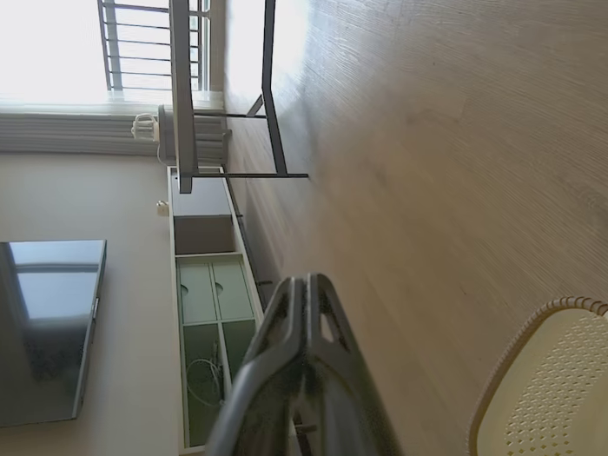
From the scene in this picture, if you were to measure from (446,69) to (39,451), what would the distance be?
1.779 metres

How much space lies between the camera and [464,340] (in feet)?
2.480

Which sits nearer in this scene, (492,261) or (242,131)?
(492,261)

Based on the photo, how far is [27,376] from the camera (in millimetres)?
1639

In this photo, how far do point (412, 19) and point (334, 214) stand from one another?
0.609m

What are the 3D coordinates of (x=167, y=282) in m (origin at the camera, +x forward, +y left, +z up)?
(2.303, 0.732, -0.294)

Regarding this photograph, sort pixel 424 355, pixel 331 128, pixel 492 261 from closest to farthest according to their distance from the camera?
pixel 492 261
pixel 424 355
pixel 331 128

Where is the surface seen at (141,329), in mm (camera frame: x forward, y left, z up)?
(2031, 769, -481)

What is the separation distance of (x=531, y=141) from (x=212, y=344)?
146.7 centimetres

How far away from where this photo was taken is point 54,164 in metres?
3.187

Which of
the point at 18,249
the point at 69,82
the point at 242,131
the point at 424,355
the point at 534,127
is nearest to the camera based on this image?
the point at 534,127

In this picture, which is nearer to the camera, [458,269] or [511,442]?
[511,442]

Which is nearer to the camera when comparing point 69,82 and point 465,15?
point 465,15

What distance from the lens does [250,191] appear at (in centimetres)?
261.9

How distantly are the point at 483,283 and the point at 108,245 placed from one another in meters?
2.301

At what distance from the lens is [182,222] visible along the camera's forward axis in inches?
88.56

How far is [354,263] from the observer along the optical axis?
1.193m

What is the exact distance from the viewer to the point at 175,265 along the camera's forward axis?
77.32 inches

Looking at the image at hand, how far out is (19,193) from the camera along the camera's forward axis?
281.9cm

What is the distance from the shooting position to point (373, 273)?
108.7 cm

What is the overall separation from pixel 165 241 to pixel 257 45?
125.5 centimetres

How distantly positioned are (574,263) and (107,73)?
3.617m

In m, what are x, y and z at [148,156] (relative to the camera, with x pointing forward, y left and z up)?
(3.481, 1.266, 0.583)
